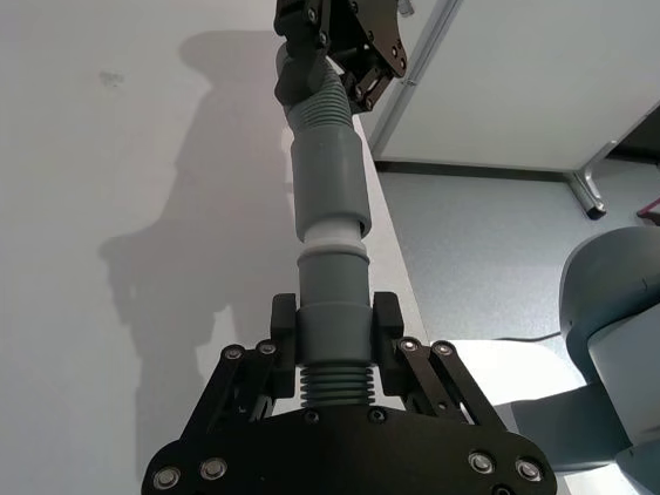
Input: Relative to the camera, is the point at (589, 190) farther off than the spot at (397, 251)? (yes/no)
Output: Yes.
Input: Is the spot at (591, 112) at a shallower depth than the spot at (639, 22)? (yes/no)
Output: No.
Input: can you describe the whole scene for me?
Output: a black gripper at the bottom and another black mechanism at the top hold a grey cylindrical object with ribbed parts and a white middle section. below it is a pale tabletop with a big shadow cast across it. off to the right there's a grey floor with a grey chair, plus a white panel with a metal foot.
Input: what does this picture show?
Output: two black grippers holding the ends of a grey tube-like object with a white section in the middle, above a pale surface.
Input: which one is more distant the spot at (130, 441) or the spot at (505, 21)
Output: The spot at (505, 21).
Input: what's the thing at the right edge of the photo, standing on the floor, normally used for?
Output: sitting on
